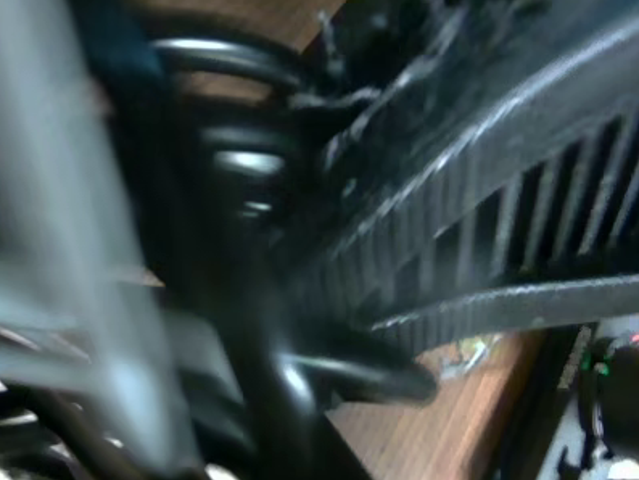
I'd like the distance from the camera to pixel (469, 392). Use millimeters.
291
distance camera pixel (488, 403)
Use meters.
0.303
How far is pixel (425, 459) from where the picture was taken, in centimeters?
26.6
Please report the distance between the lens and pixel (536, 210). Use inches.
2.8
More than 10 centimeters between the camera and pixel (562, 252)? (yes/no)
no
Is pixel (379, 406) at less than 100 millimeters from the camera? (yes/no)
no
